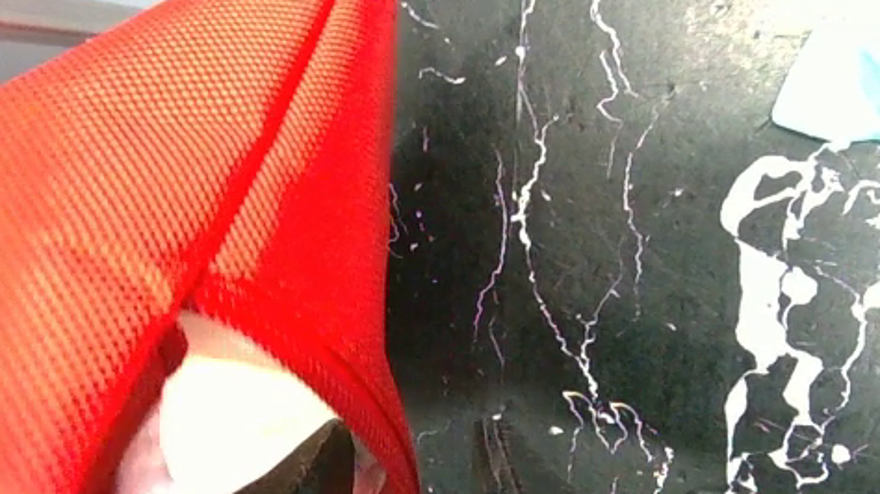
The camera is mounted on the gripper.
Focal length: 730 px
Q1. Relative to my gripper, is the pouch at (97,251) on the left or the right?
A: left
B: right
A1. A: left

